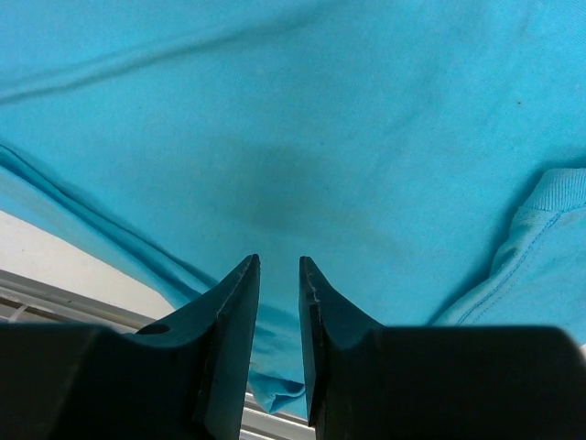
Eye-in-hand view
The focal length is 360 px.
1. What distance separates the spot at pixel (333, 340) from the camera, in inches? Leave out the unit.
2.6
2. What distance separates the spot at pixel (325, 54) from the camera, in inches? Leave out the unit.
5.7
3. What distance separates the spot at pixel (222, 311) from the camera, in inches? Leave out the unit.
3.6
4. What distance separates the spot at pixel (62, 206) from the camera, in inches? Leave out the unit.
7.6
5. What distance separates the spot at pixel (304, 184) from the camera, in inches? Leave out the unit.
6.9
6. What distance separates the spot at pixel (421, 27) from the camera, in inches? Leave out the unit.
5.3
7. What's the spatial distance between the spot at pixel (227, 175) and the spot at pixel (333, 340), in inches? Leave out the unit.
5.0
